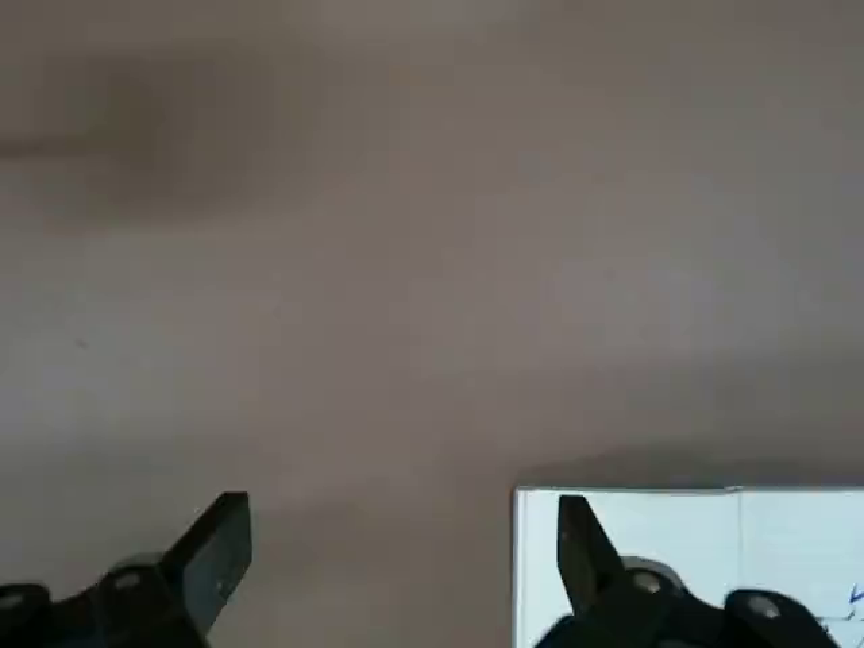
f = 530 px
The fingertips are 18 centimeters off the table.
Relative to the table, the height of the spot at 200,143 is 0 centimeters.
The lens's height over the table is 34 centimeters.
